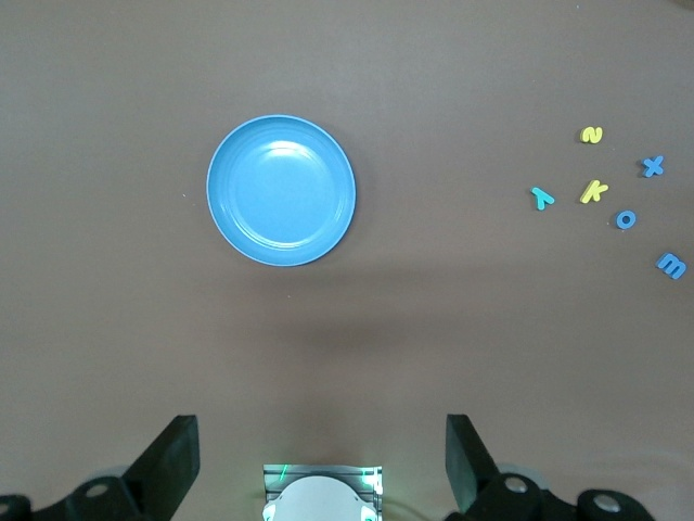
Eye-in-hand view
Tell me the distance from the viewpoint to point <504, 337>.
Approximately 61.7 cm
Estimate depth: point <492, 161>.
Approximately 55.7 cm
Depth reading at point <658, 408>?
Approximately 63.8 cm
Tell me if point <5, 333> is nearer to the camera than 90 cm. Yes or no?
Yes
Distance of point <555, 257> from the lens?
Approximately 58.7 cm
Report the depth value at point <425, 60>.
Approximately 53.0 cm
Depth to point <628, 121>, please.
Approximately 54.0 cm
